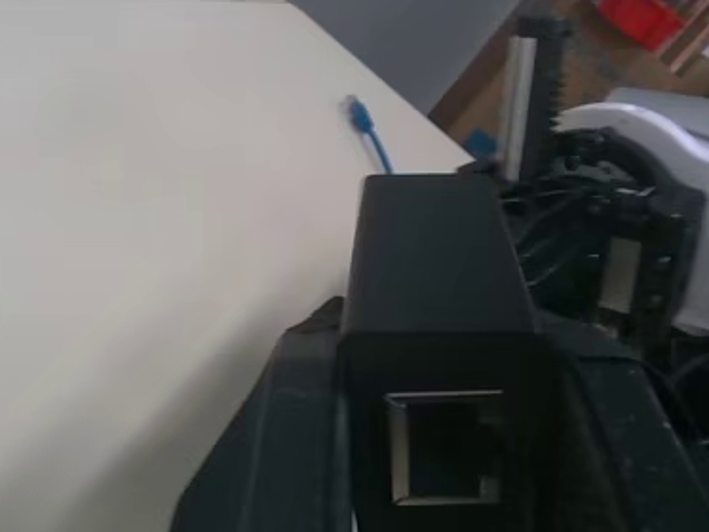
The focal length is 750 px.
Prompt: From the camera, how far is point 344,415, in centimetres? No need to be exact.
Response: I'd estimate 7 cm.

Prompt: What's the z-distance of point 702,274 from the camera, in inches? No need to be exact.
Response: Somewhere near 7 in.

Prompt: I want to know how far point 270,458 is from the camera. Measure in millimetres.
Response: It's about 65 mm away.

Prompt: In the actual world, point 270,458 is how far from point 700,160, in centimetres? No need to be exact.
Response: Close to 15 cm.

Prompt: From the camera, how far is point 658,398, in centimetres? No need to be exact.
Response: About 8 cm from the camera.

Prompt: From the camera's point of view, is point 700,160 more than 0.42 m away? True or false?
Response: false

